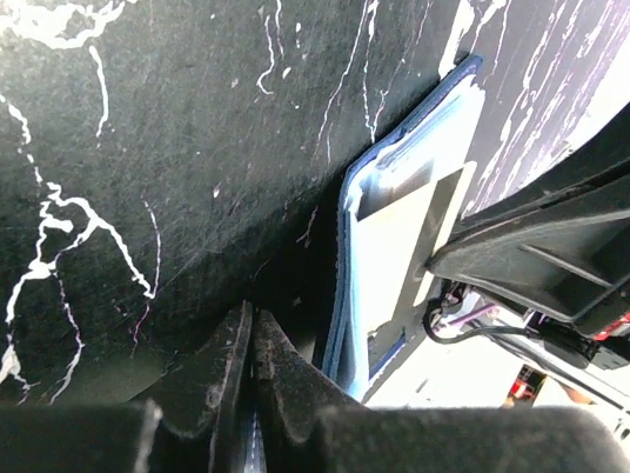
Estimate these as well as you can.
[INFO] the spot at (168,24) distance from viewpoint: 0.08 metres
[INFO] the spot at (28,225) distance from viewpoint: 0.07 metres
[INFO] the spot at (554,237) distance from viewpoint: 0.22 metres
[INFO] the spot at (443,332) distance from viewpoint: 0.53 metres
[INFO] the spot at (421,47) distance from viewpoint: 0.16 metres
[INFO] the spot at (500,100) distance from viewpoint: 0.28 metres
